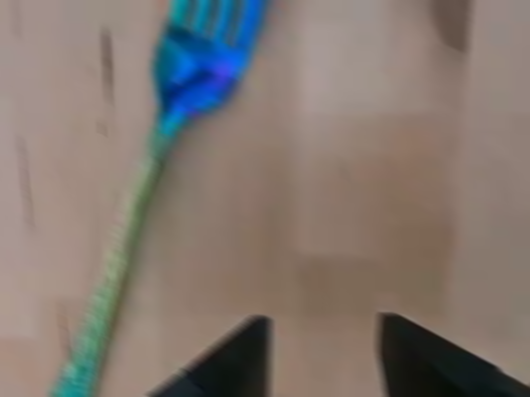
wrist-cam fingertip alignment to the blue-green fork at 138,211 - left by 2.2 inches, then up by 0.8 inches
